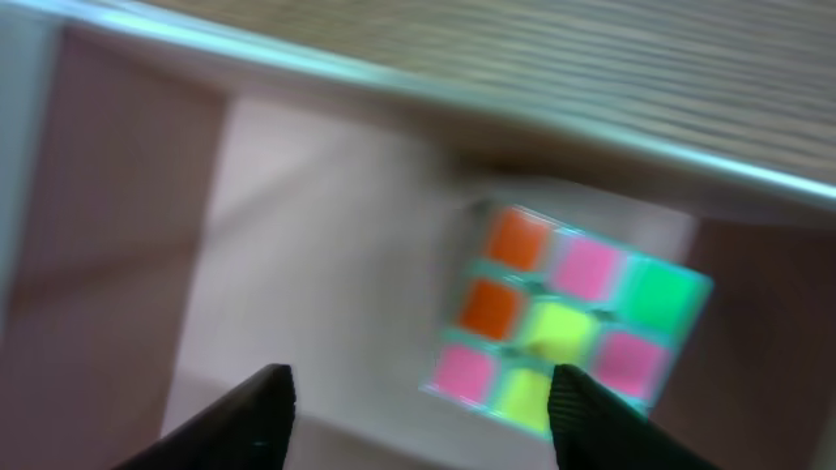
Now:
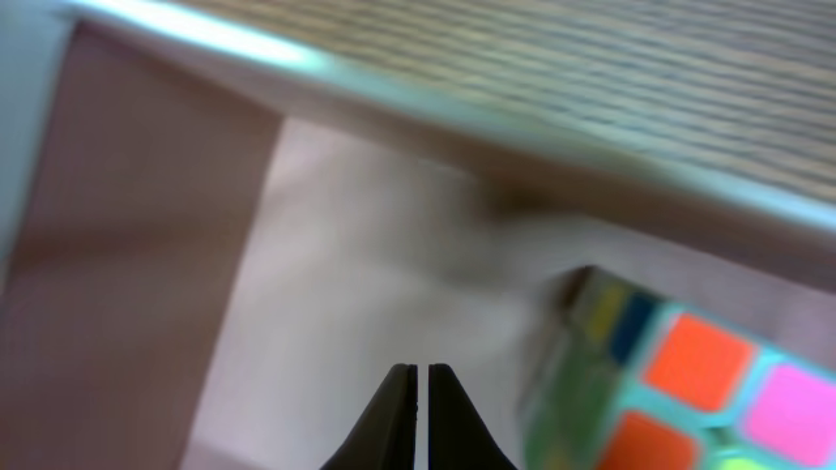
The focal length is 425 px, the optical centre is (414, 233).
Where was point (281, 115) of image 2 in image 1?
[230, 96]
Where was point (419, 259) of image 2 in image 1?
[355, 206]
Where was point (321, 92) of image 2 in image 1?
[265, 74]
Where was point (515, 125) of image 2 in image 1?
[423, 92]
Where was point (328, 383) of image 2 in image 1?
[289, 316]
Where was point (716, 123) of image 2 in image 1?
[580, 79]
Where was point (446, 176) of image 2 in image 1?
[371, 137]
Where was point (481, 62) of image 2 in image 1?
[392, 41]
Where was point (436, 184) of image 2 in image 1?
[364, 144]
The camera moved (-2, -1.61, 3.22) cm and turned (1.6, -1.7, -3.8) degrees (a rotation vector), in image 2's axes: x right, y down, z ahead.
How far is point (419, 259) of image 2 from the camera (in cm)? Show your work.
Same point in image 1: (355, 206)
Lens distortion: small
Corrected for the turn = (355, 206) rotated by (-1.6, 1.7, 3.8) degrees = (369, 215)
Disparity in x = 369 - 419 = -50 px
Pixels from centre = 369 - 414 = -45 px
Depth = (focal length * move right - pixels from centre * move ahead) / disparity = (425 * (-2) - (-45) * 3.22) / (-50) = (-850 - (-144.9)) / (-50) = -705.1 / (-50) = 14.1 cm
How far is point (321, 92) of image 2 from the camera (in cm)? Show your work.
Same point in image 1: (265, 74)
Lens distortion: small
Corrected for the turn = (265, 74) rotated by (-1.6, 1.7, 3.8) degrees = (291, 80)
Disparity in x = 291 - 321 = -30 px
Pixels from centre = 291 - 414 = -123 px
Depth = (focal length * move right - pixels from centre * move ahead) / disparity = (425 * (-2) - (-123) * 3.22) / (-30) = (-850 - (-396.06)) / (-30) = -453.94 / (-30) = 15.1 cm
